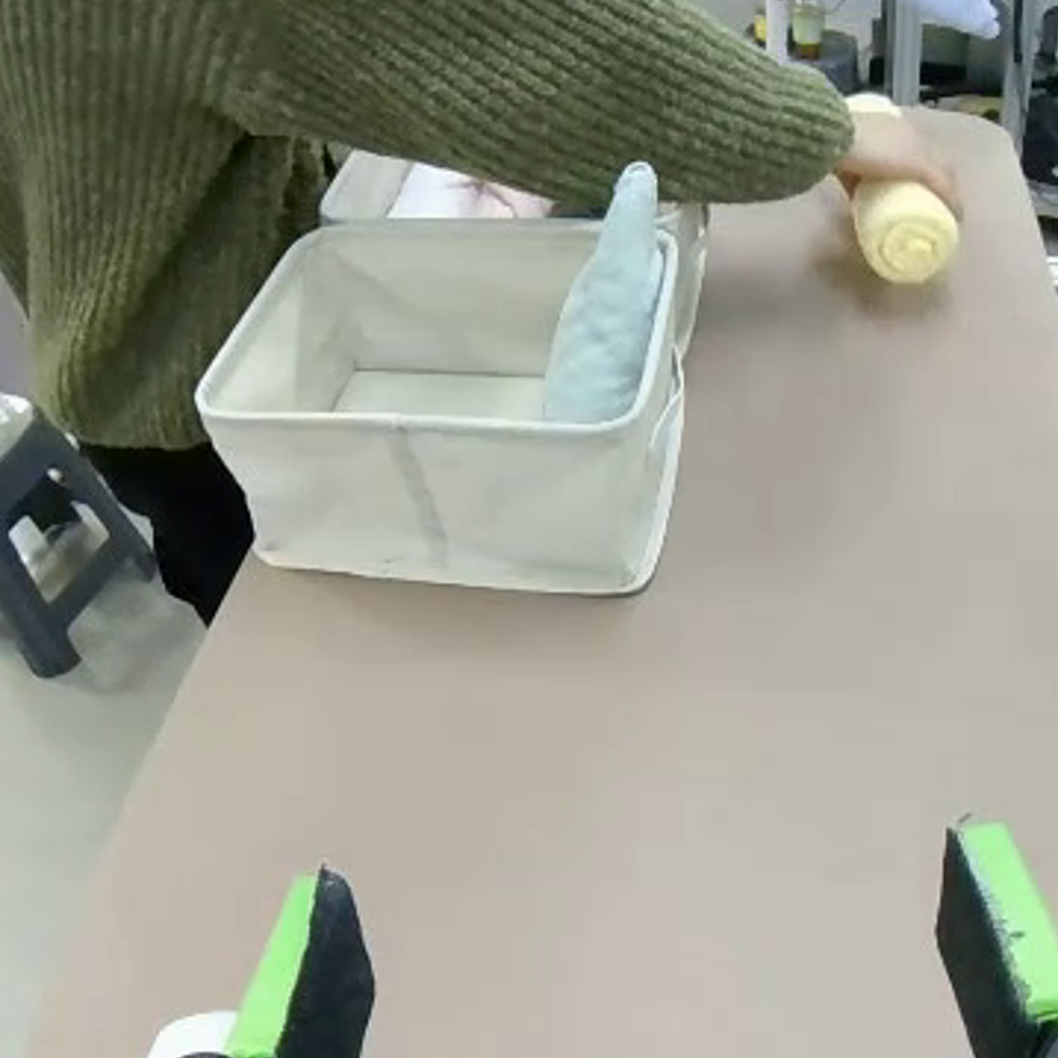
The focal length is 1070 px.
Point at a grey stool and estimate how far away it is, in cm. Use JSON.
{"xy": [10, 514], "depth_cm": 167.7}
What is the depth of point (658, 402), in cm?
63.8
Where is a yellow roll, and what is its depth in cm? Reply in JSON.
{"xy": [909, 228], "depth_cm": 79.4}
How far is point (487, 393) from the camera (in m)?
0.813
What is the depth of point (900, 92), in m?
2.332
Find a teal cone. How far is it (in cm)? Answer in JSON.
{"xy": [608, 302], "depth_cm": 64.5}
